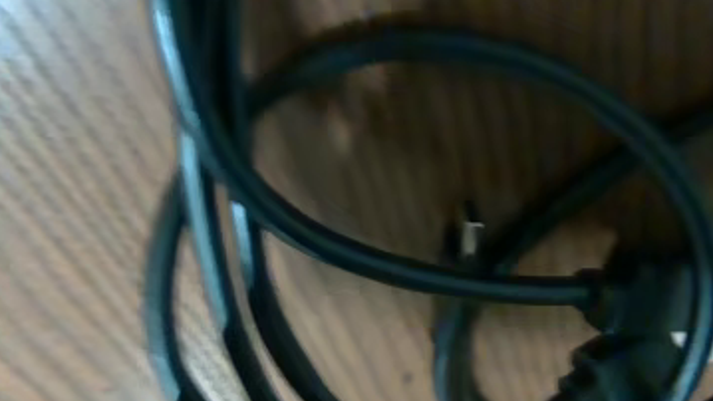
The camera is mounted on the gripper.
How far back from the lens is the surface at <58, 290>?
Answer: I'd estimate 4.5 inches.
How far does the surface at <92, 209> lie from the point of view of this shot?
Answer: About 4.1 inches from the camera.
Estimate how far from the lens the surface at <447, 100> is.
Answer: Approximately 3.9 inches.
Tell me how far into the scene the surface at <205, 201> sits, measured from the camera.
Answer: It's about 3.7 inches away.
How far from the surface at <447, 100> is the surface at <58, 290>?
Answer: My estimate is 3.1 inches.
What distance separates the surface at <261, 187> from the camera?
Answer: Approximately 3.5 inches.
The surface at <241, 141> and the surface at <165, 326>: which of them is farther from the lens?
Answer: The surface at <165, 326> is the more distant one.
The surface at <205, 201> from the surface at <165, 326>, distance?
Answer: Roughly 1.5 inches in a straight line.
